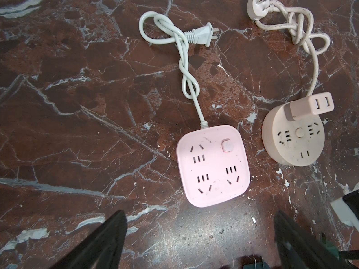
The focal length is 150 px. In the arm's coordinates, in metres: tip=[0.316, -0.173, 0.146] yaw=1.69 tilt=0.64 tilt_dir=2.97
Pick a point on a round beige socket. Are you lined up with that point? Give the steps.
Round beige socket: pixel (293, 137)
Where the gripper would land if lowered vertically: (182, 188)
Error right in the image ≈ 0.178 m
Error up in the image ≈ 0.066 m
Image right, in the arm's axes = (cos(yaw), sin(yaw)) = (cos(1.69), sin(1.69)) = (-0.119, 0.993)
Image up, in the arm's axes = (-sin(yaw), cos(yaw)) = (-0.993, -0.119)
Move = error right × image right + error up × image up = 0.178 × (-0.119, 0.993) + 0.066 × (-0.993, -0.119) = (-0.087, 0.169) m
Goal = tip + move = (0.316, -0.173) + (-0.087, 0.169) = (0.229, -0.004) m
Length of the move = √((-0.087)² + 0.169²) = 0.190 m
Lined up (within 0.02 m)? 0.190 ≥ 0.02, so no
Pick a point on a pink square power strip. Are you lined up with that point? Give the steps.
Pink square power strip: pixel (212, 165)
Where the gripper would land if lowered vertically: (182, 188)
Error right in the image ≈ 0.042 m
Error up in the image ≈ 0.026 m
Image right, in the arm's axes = (cos(yaw), sin(yaw)) = (cos(1.69), sin(1.69)) = (-0.119, 0.993)
Image up, in the arm's axes = (-sin(yaw), cos(yaw)) = (-0.993, -0.119)
Move = error right × image right + error up × image up = 0.042 × (-0.119, 0.993) + 0.026 × (-0.993, -0.119) = (-0.031, 0.039) m
Goal = tip + move = (0.316, -0.173) + (-0.031, 0.039) = (0.285, -0.134) m
Length of the move = √((-0.031)² + 0.039²) = 0.050 m
Lined up (within 0.02 m)? 0.050 ≥ 0.02, so no
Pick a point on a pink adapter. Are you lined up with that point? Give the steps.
Pink adapter: pixel (310, 108)
Where the gripper would land if lowered vertically: (182, 188)
Error right in the image ≈ 0.166 m
Error up in the image ≈ 0.097 m
Image right, in the arm's axes = (cos(yaw), sin(yaw)) = (cos(1.69), sin(1.69)) = (-0.119, 0.993)
Image up, in the arm's axes = (-sin(yaw), cos(yaw)) = (-0.993, -0.119)
Move = error right × image right + error up × image up = 0.166 × (-0.119, 0.993) + 0.097 × (-0.993, -0.119) = (-0.116, 0.153) m
Goal = tip + move = (0.316, -0.173) + (-0.116, 0.153) = (0.200, -0.020) m
Length of the move = √((-0.116)² + 0.153²) = 0.192 m
Lined up (within 0.02 m)? 0.192 ≥ 0.02, so no
